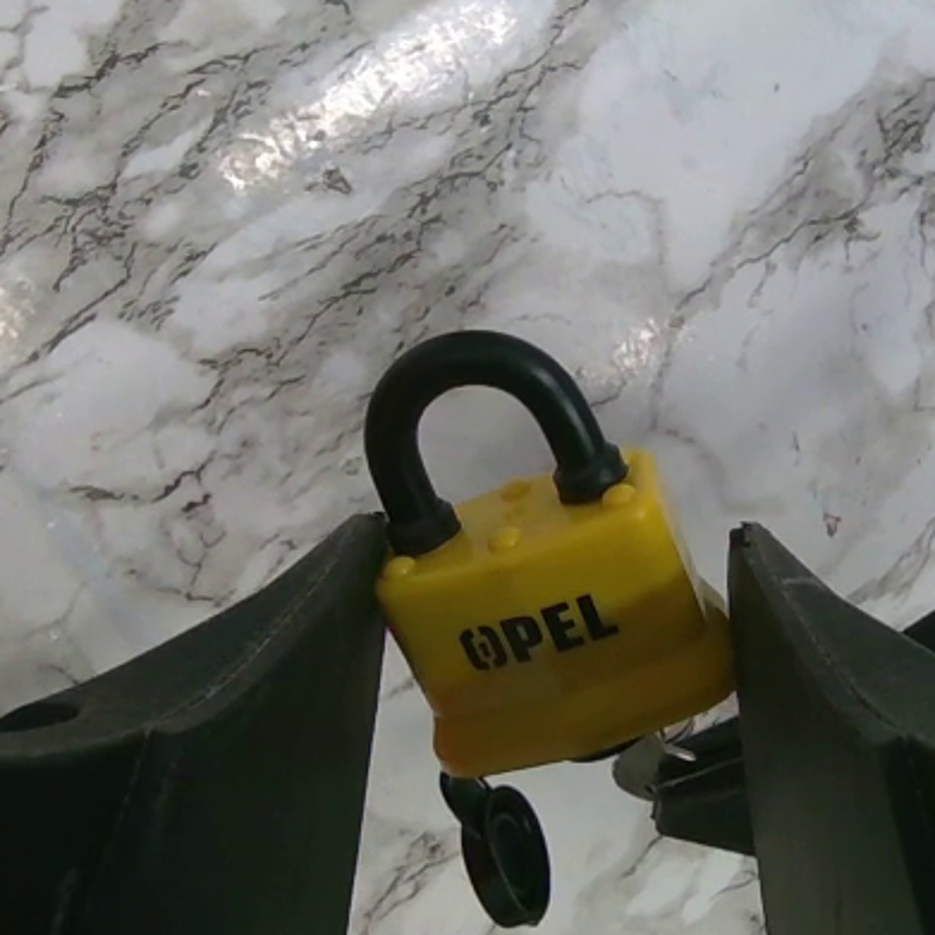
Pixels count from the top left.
Q: What's the minimum gripper opening that fits around the yellow padlock near (558, 632)?
A: Approximately 1.7 inches.
Q: Give me the range from the camera to the yellow padlock near (558, 632).
A: Approximately 5.2 inches.
Q: Depth of the black shackle near (450, 362) from the viewer?
A: Approximately 5.0 inches.
